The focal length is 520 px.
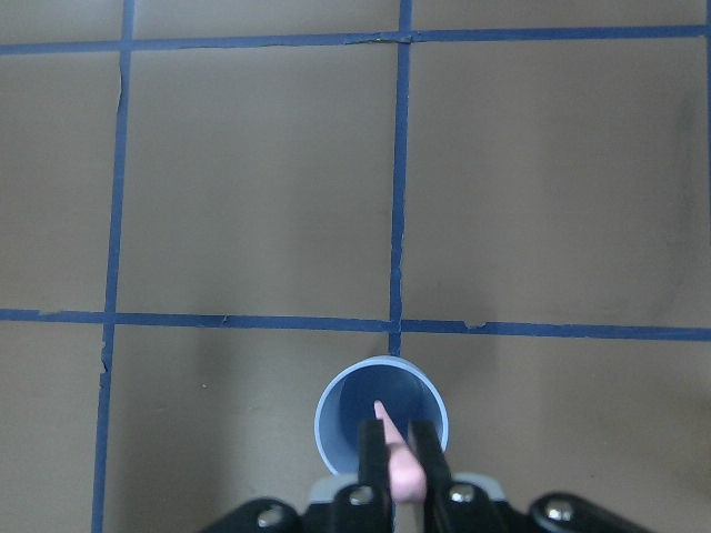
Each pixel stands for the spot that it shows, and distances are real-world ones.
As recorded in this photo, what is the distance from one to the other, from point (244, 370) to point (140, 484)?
0.13m

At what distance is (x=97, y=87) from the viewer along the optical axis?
0.44 metres

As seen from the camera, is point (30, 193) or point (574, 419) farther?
point (30, 193)

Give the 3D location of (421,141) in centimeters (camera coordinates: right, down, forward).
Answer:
(5.2, -10.2, 41.4)

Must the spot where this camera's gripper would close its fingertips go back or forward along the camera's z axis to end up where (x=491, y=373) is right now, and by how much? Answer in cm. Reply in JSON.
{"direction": "forward", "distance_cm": 23.8}

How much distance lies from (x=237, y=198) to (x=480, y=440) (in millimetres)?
273

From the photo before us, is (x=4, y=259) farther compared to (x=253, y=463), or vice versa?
(x=4, y=259)

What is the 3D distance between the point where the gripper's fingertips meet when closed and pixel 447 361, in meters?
0.25

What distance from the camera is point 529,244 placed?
0.40 meters

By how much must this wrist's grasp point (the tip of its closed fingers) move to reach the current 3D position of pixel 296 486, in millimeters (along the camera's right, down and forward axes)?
(-60, 116, 248)

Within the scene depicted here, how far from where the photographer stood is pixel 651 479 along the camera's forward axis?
382 mm

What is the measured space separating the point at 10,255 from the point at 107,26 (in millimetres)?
216

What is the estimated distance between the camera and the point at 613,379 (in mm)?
389

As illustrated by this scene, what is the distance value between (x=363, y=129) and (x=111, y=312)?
260mm

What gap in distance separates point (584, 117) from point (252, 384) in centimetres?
33.8

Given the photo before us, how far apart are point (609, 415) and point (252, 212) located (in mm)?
320

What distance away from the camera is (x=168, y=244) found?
431 mm

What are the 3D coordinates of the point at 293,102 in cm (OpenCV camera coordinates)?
(-5.2, -13.7, 42.6)

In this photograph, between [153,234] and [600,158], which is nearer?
[600,158]

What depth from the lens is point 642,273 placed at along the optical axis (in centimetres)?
39.1

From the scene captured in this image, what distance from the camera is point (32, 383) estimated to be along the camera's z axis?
436 mm

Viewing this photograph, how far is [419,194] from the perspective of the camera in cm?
41.2

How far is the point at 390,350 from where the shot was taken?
407 millimetres

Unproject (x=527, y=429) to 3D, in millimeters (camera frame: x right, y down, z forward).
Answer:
(130, 123, 393)

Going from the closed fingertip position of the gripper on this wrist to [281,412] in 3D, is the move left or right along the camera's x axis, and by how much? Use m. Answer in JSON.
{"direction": "left", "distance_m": 0.072}
